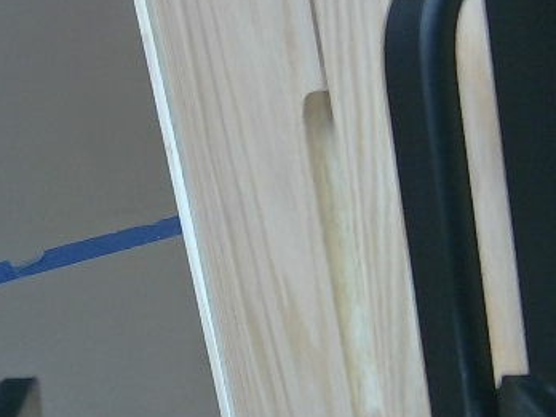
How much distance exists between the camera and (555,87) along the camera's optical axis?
15.4cm

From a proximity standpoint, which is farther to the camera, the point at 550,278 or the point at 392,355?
the point at 392,355

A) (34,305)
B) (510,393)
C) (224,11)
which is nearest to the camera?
(510,393)

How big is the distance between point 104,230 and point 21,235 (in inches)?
1.55

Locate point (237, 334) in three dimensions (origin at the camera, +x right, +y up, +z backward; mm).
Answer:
(-19, -59, -346)

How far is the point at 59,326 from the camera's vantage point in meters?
0.351

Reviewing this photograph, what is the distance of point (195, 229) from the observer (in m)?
0.362

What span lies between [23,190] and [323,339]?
163 mm

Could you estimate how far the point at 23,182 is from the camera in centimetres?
34.0

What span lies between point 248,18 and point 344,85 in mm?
59

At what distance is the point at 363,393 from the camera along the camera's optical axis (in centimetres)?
25.1

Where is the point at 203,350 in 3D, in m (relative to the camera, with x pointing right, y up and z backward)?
(-0.039, -0.074, -0.386)

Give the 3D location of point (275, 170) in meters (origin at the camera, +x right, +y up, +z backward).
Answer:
(-0.001, 0.014, -0.266)

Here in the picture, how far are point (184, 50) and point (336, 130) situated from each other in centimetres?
11.7

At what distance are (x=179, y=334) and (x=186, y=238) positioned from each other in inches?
1.96

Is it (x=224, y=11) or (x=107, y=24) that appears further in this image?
(x=107, y=24)

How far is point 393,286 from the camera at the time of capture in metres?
0.219

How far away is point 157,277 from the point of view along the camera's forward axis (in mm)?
371

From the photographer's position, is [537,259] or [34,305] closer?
[537,259]

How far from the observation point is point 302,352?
28.4cm

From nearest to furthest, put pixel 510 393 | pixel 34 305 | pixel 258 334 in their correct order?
pixel 510 393 → pixel 258 334 → pixel 34 305

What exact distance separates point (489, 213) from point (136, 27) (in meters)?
0.231

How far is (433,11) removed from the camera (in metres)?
0.131
